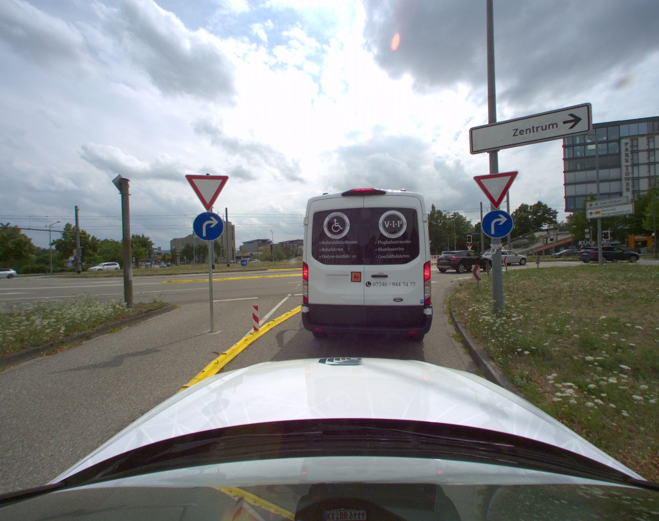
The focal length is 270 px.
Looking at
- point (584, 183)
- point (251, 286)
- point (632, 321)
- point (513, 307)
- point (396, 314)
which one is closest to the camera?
point (396, 314)

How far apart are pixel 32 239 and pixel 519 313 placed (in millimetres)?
73399

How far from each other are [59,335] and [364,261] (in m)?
5.57

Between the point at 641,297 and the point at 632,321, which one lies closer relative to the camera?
the point at 632,321

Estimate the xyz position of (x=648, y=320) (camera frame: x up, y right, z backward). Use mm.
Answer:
(-1019, 5462, -4414)

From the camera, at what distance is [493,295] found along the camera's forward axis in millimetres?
7738

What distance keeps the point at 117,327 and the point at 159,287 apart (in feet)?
31.7

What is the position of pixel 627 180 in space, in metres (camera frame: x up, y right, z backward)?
(17.30, 65.51, -56.35)

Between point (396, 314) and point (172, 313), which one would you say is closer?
point (396, 314)

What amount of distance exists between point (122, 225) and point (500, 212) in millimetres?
9678

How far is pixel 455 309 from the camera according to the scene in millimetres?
6127

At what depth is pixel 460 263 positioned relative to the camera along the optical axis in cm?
1739

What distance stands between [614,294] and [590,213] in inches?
674

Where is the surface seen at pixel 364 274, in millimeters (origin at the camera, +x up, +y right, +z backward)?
(-197, 523, -3896)

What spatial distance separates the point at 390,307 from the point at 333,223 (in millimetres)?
1494

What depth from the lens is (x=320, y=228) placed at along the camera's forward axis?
13.6ft

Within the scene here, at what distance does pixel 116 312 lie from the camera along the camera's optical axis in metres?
6.60

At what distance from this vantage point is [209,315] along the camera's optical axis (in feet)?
23.7

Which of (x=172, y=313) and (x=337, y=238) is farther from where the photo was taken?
(x=172, y=313)

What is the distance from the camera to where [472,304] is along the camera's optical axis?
21.2 ft

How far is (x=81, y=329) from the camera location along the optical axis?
5.44 meters

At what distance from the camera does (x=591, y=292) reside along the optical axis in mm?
7684

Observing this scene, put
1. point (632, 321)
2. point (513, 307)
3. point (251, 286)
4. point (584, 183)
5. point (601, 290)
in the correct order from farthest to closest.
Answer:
point (584, 183) → point (251, 286) → point (601, 290) → point (513, 307) → point (632, 321)
